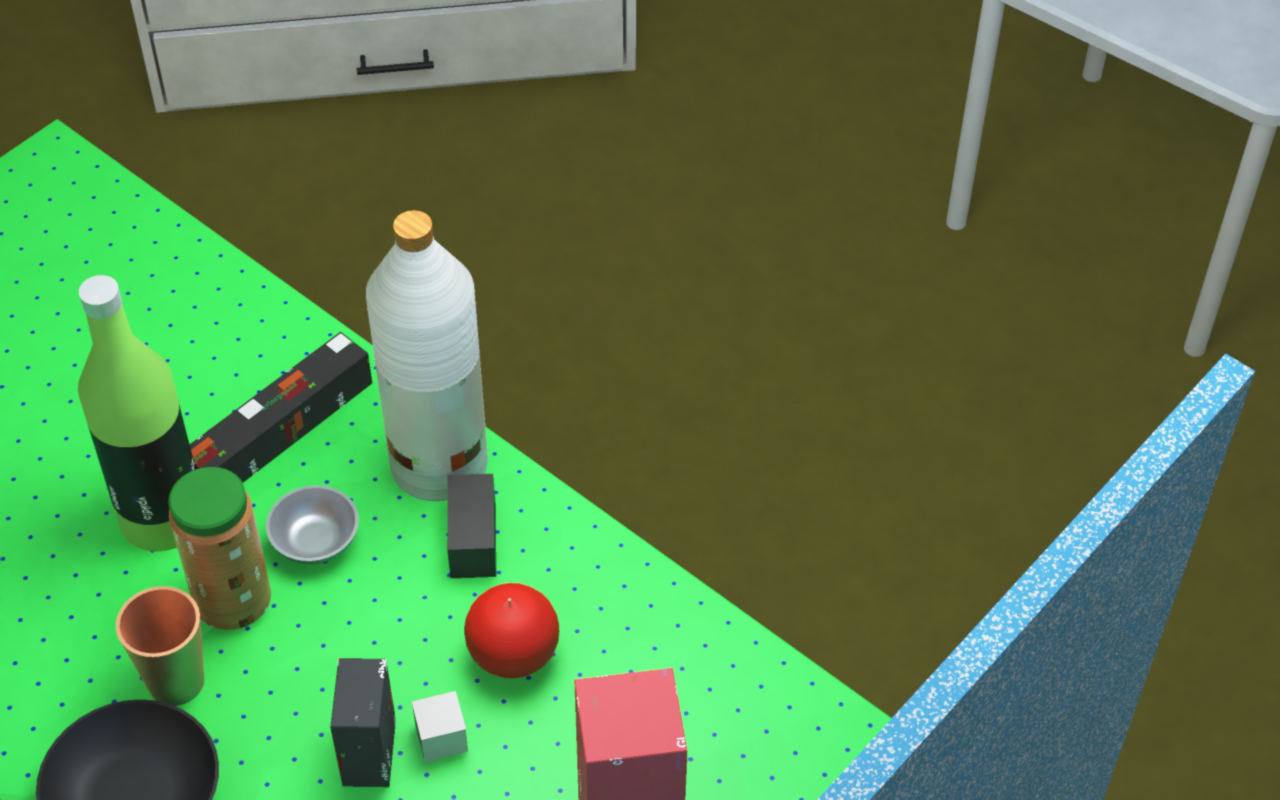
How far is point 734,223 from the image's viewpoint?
3131mm

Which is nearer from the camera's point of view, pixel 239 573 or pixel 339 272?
pixel 239 573

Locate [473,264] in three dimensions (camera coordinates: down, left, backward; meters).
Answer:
(-0.189, 0.232, -3.080)

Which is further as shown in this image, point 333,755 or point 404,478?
point 404,478

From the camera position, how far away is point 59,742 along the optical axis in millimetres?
1771

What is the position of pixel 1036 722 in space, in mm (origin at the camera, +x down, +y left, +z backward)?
(195, -239, -1335)

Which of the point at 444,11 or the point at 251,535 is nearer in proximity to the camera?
the point at 251,535

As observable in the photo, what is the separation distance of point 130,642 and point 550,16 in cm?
162.7

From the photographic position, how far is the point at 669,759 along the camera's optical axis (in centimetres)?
159.5

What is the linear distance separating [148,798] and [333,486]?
33.4cm

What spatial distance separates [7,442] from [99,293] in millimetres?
347

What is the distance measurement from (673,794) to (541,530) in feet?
1.196

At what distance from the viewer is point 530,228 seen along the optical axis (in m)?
3.123

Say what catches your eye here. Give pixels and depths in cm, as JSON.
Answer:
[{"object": "bottle", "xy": [427, 361], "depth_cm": 180.2}, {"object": "jar", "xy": [219, 547], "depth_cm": 177.0}]

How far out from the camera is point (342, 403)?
2.015 m

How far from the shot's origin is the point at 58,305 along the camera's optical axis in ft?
6.867

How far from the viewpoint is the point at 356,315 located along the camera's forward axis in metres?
3.021

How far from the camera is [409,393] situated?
1836mm
